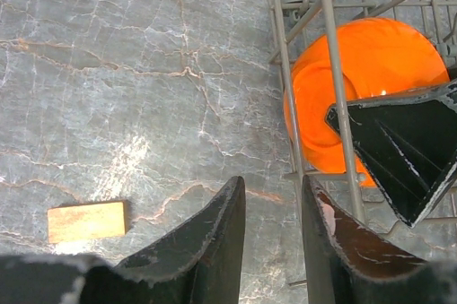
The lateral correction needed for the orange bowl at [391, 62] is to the right.
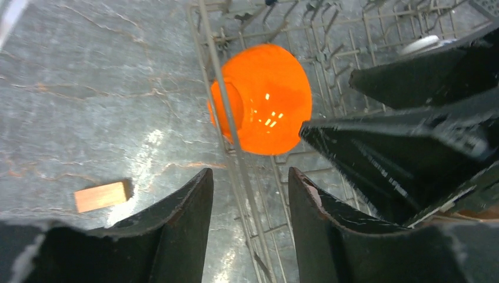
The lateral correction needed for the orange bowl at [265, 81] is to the right.
